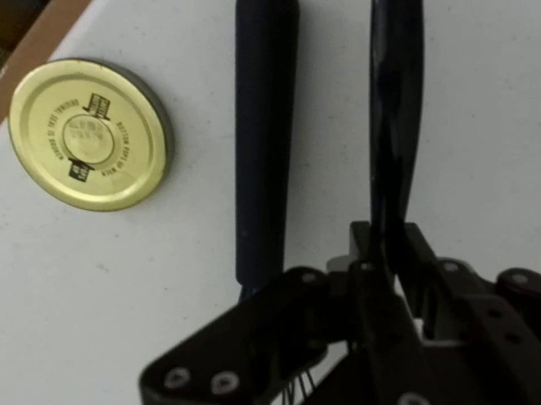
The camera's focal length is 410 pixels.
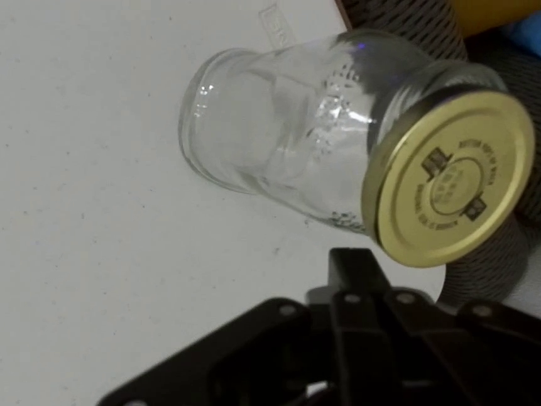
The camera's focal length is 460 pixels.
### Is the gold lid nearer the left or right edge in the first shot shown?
left

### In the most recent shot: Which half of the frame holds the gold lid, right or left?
right

